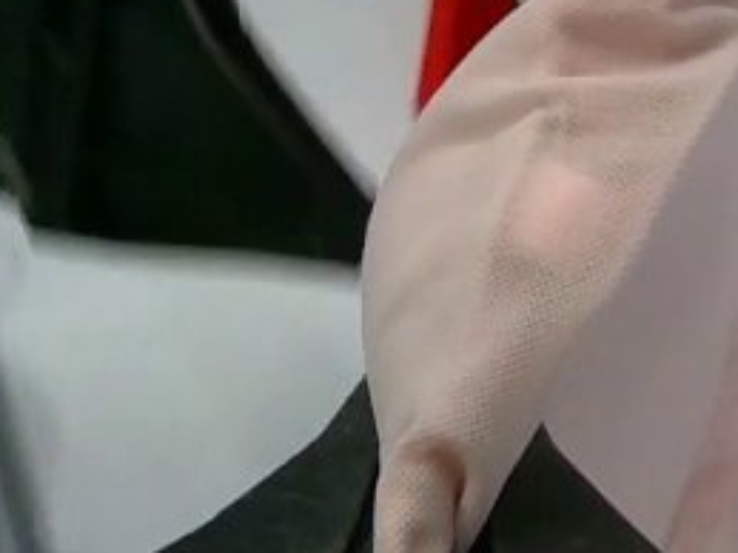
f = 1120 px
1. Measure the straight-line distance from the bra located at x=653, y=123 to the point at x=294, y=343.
approximately 17.8 inches
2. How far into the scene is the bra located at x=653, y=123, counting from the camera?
approximately 4.0 inches
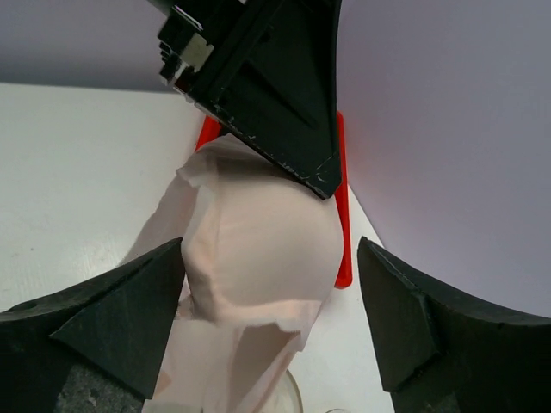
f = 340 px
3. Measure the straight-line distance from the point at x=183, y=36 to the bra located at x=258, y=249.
approximately 3.4 inches
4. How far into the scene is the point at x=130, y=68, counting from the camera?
approximately 24.0 inches
